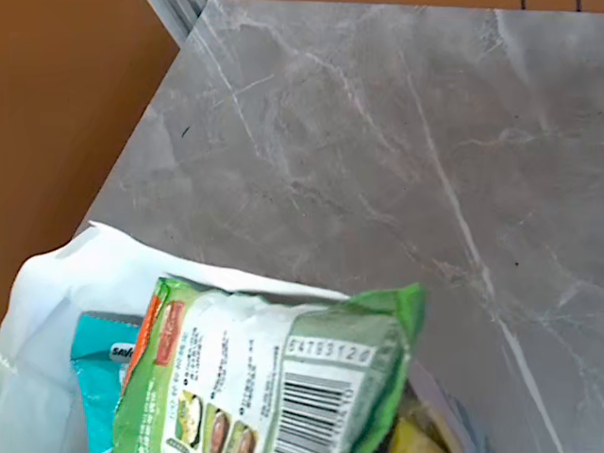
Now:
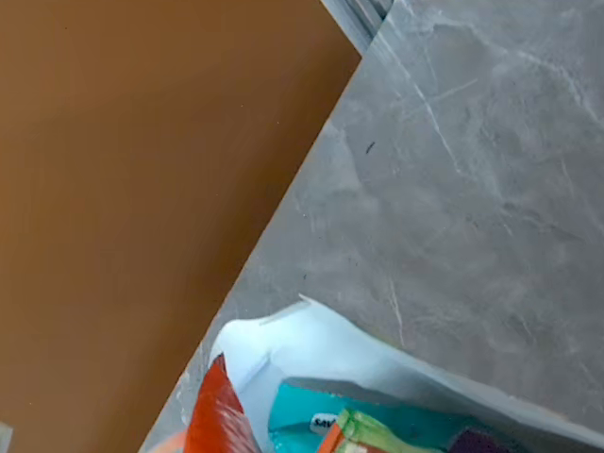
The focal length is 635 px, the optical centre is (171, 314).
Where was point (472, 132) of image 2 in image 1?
[269, 121]
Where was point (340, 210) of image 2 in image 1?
[158, 188]
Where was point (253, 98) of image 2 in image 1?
[78, 79]
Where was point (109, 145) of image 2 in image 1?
out of view
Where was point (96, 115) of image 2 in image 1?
out of view
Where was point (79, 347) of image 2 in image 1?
out of view
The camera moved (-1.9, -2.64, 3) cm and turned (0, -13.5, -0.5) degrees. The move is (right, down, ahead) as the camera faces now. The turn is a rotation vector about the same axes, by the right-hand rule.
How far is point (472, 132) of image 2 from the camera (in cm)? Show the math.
Same point in image 1: (269, 121)
Lens distortion: small, but non-square pixels can throw off triangulation
Depth ≈ 51.1 cm
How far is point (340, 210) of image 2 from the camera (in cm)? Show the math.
Same point in image 1: (158, 188)
Lens distortion: small, but non-square pixels can throw off triangulation
Depth ≈ 57.6 cm
